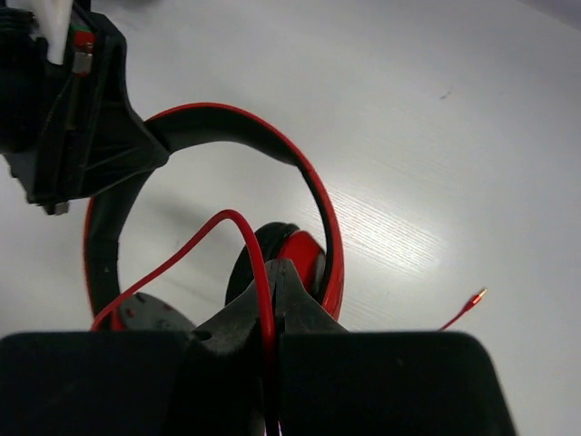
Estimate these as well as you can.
At what distance from the camera does the point at (517,283) appear?
A. 432 mm
B. 879 mm
A

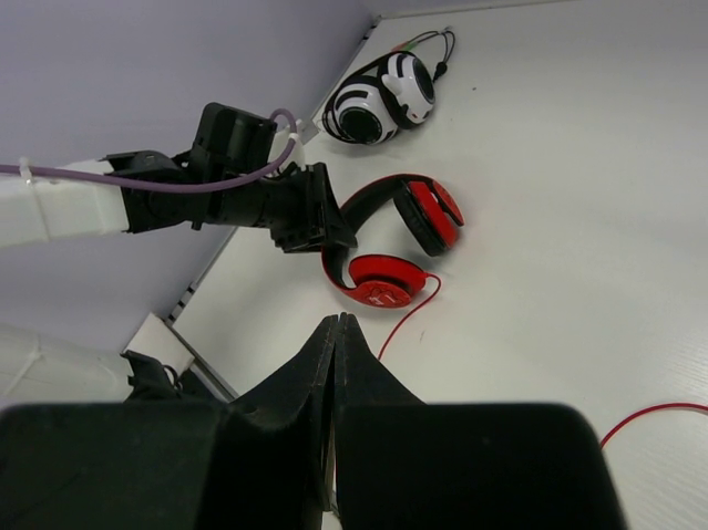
At what distance from the camera does the point at (39,239) appear?
A. 361 mm
B. 707 mm
A

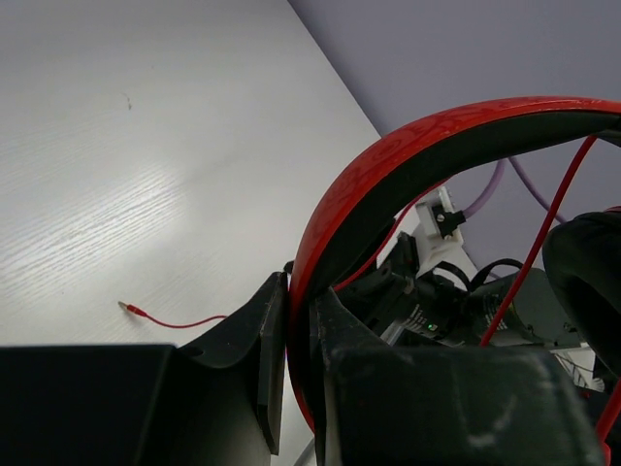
At what distance from the camera does the point at (50,214) appear?
A. 419 mm
B. 245 mm
A

